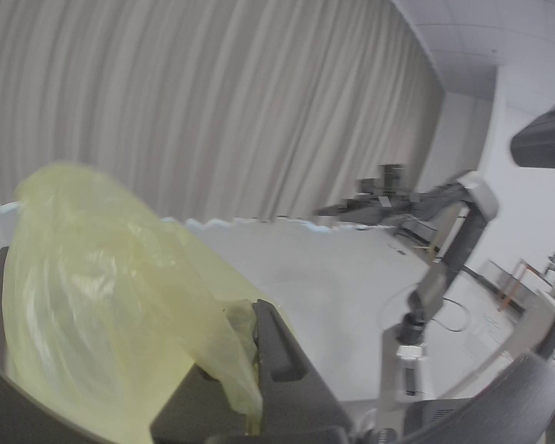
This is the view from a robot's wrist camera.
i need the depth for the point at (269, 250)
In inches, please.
approximately 60.5 in
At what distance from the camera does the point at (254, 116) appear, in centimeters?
approximately 131.8 cm
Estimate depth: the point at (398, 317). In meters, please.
approximately 1.309 m
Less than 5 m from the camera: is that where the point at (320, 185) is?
yes
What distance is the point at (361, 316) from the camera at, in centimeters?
approximately 121.4 cm
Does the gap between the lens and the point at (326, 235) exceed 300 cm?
no
